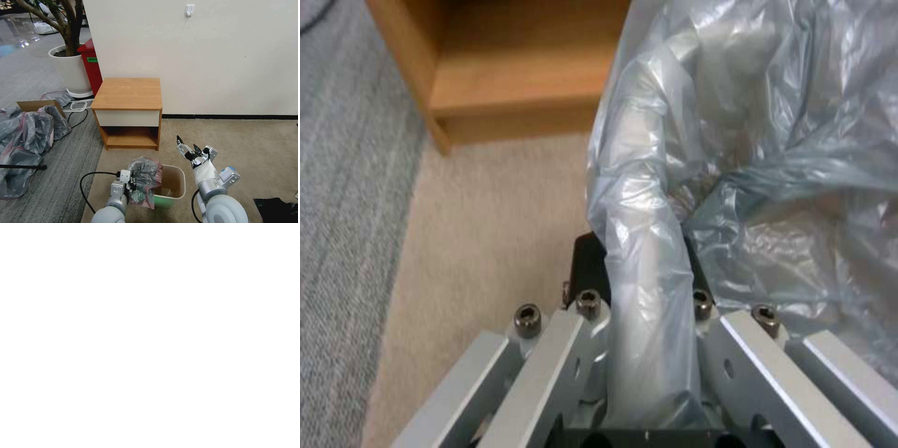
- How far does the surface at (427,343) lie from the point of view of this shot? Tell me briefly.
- 35 cm from the camera.
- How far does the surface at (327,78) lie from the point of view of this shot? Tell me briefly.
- 53 cm from the camera.
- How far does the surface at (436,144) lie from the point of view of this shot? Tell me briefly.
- 44 cm from the camera.
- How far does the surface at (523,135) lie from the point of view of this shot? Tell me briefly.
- 46 cm from the camera.
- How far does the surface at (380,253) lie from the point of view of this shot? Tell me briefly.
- 40 cm from the camera.
